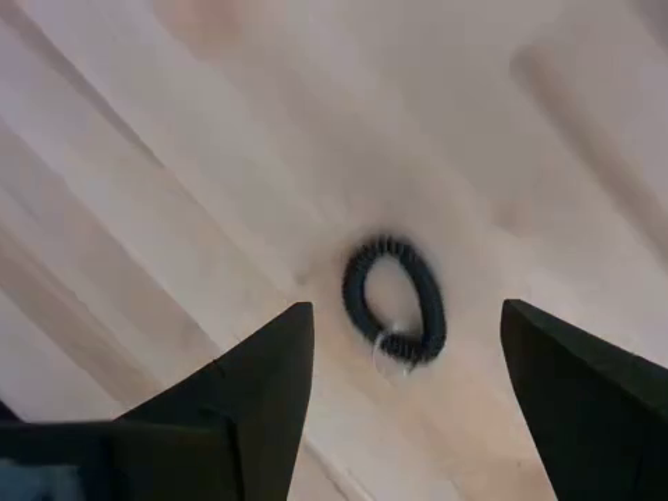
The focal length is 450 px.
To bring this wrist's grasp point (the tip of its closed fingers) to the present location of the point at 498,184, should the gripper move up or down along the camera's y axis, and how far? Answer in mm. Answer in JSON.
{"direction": "up", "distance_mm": 43}

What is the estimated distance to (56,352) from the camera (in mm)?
259

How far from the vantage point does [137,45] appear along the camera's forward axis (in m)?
0.193

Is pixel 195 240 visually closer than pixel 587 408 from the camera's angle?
No

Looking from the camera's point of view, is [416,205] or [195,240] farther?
[195,240]

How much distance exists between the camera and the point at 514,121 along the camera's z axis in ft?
0.528

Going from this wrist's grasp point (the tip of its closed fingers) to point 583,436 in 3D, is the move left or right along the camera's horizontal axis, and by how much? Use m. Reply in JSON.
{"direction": "right", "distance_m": 0.021}

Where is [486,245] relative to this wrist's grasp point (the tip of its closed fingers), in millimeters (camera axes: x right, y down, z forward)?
(41, -20, 69)

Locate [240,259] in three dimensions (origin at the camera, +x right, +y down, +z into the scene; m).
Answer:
(-0.042, 0.004, 0.210)

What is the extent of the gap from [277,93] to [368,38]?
0.042 meters

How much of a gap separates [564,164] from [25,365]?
0.295 meters

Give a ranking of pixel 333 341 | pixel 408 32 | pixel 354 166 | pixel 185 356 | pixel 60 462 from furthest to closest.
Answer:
pixel 185 356
pixel 333 341
pixel 354 166
pixel 408 32
pixel 60 462

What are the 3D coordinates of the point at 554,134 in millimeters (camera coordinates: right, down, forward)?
(81, -42, 158)

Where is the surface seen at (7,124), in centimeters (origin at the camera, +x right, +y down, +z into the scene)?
(-15.1, -5.9, 22.3)

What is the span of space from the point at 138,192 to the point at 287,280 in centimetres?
7.9

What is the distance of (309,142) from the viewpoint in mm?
185

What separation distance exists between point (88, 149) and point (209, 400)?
0.622 feet

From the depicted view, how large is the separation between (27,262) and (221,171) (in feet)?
0.408

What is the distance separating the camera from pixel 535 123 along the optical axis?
15.9 centimetres

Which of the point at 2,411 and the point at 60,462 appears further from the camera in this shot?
the point at 2,411

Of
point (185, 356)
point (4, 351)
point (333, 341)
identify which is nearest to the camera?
point (333, 341)

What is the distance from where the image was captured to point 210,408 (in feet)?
0.202

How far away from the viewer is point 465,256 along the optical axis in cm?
18.1

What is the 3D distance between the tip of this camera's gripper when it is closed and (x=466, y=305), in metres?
0.086

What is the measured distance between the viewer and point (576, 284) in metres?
0.171

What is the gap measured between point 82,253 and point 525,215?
0.682 feet

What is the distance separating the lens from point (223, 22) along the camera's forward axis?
18.0cm
